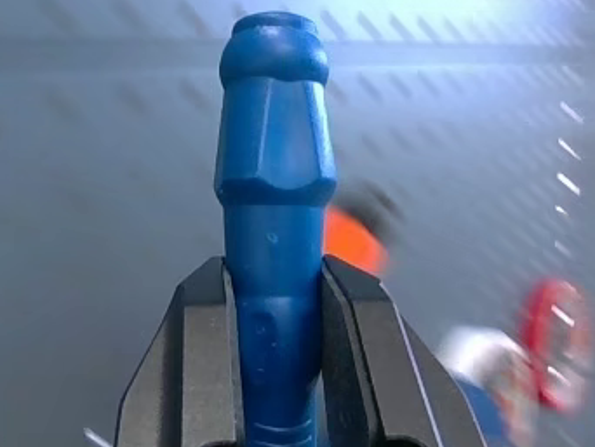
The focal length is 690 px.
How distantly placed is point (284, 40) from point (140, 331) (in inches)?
6.25

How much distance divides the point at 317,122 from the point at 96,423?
0.551ft

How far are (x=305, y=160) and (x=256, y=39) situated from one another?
24 millimetres

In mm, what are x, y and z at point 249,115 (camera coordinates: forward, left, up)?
(122, 9, 19)

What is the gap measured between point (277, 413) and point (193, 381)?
0.04 metres

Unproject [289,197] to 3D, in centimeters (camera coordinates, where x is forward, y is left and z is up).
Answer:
(12.0, 0.2, 0.4)

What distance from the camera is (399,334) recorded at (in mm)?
106

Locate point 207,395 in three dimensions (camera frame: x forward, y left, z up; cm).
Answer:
(8.9, 1.2, -2.3)

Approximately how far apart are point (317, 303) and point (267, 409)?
0.071 feet

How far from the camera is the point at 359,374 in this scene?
3.83 inches

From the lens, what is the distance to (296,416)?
126mm

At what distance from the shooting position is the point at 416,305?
14.85 inches

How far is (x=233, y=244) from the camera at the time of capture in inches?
4.89

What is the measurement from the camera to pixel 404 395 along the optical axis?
9.3 cm

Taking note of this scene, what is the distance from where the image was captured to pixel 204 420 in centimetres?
8.5

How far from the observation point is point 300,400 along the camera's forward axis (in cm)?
12.6

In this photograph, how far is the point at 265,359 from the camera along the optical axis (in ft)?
0.41
